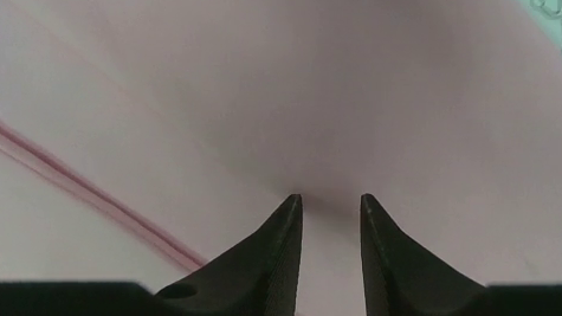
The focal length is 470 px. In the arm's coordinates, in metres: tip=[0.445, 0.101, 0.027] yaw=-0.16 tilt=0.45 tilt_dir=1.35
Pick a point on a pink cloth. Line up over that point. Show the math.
Pink cloth: pixel (200, 38)
Where the gripper would land: (329, 183)
Gap right in the image ~ -0.039 m
Gap up in the image ~ 0.051 m
Image right, in the arm's axes = (cos(yaw), sin(yaw)) = (cos(-0.16), sin(-0.16)) = (0.987, -0.159)
Image up, in the arm's axes = (-sin(yaw), cos(yaw)) = (0.159, 0.987)
Move = gap right * image right + gap up * image up = -0.039 * (0.987, -0.159) + 0.051 * (0.159, 0.987) = (-0.030, 0.057) m
Goal = tip + move = (0.445, 0.101) + (-0.030, 0.057) = (0.415, 0.158) m
Length of the move = sqrt((-0.030)**2 + 0.057**2) = 0.064 m
Lined up before the move (within 0.02 m)? 0.064 >= 0.02, so no
